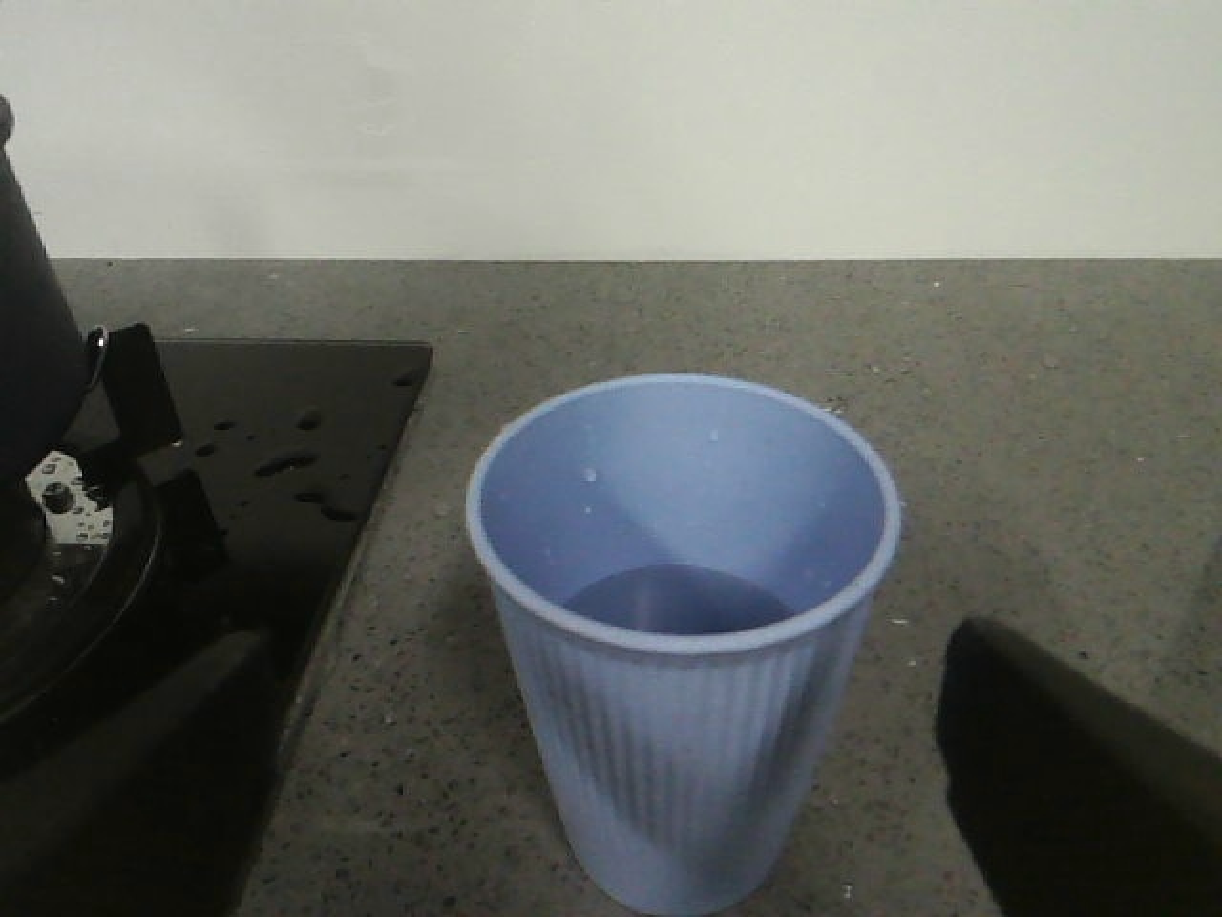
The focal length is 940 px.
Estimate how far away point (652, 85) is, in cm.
46.0
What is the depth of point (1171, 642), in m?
0.299
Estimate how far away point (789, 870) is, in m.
0.238
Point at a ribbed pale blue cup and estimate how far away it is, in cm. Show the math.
Position in the image: (684, 535)
Edges: (640, 377), (786, 834)
Span in pixels = √((786 − 640)² + (834 − 377)²) = 480 px
Physical span ≈ 11.0 cm
Distance from the camera = focal length × physical span / span in pixels = 940 × 11.0 / 480 = 21.5 cm
